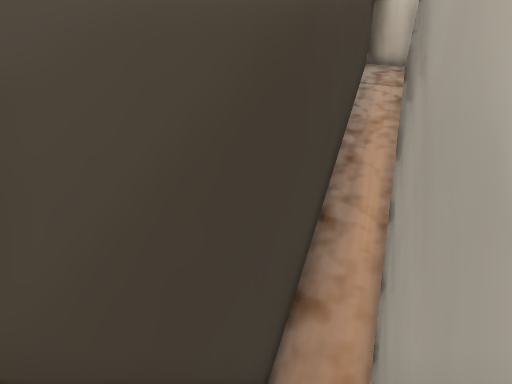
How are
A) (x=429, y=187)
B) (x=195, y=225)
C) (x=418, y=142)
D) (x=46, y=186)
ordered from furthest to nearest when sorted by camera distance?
(x=418, y=142), (x=429, y=187), (x=195, y=225), (x=46, y=186)

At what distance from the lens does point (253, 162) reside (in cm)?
21.1

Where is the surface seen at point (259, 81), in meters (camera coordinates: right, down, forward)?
(0.002, -0.058, 0.197)

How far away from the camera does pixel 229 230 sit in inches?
7.58

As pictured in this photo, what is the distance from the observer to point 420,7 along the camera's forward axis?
0.750 metres

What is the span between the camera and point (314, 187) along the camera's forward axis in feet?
1.533

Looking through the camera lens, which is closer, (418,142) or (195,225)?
(195,225)

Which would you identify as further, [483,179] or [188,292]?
[188,292]

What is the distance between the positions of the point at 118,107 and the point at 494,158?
0.373 ft

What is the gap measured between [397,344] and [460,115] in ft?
0.506

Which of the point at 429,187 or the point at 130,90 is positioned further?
the point at 429,187

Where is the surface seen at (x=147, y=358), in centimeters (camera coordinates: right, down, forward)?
(-3.9, 5.9, 13.3)

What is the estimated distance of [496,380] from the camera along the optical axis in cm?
8.8

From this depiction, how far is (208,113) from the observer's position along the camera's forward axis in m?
0.146

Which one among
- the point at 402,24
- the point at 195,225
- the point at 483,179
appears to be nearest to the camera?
the point at 483,179

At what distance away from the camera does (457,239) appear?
0.477ft

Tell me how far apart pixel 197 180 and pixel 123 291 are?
0.052m

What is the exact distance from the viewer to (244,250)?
225mm

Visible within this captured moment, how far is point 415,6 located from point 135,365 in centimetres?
99.7

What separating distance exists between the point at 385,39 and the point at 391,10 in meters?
0.069

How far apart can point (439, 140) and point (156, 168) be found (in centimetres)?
18.4

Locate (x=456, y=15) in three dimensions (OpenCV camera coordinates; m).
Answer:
(0.136, -0.120, 0.253)

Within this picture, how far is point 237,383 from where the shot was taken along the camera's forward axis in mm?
265
